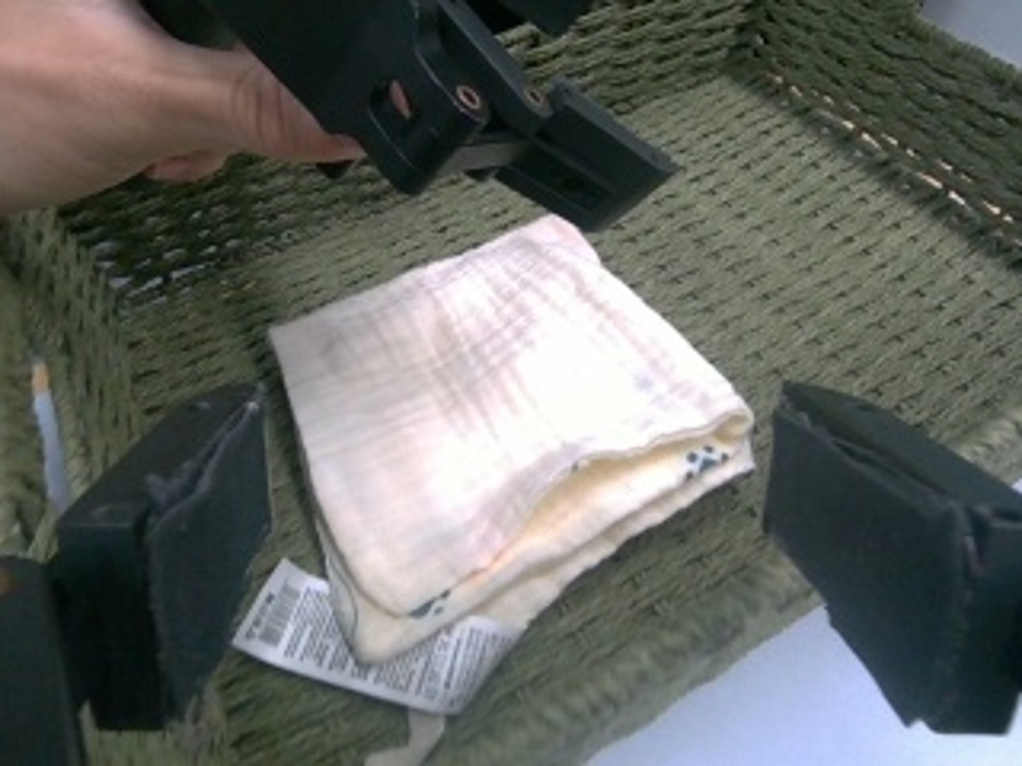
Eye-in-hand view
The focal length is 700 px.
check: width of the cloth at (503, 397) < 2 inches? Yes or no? No.
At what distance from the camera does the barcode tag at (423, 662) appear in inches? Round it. 8 inches.
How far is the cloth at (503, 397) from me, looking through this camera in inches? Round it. 10 inches.
